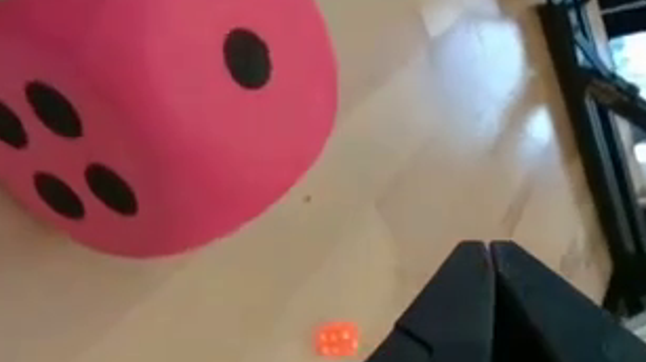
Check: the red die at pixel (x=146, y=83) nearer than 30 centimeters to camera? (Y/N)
Y
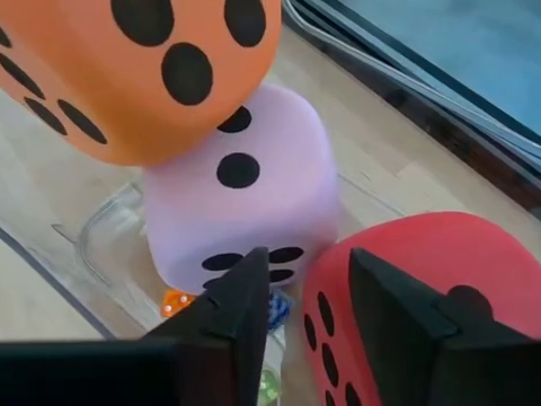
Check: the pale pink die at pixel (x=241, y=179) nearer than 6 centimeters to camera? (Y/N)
N
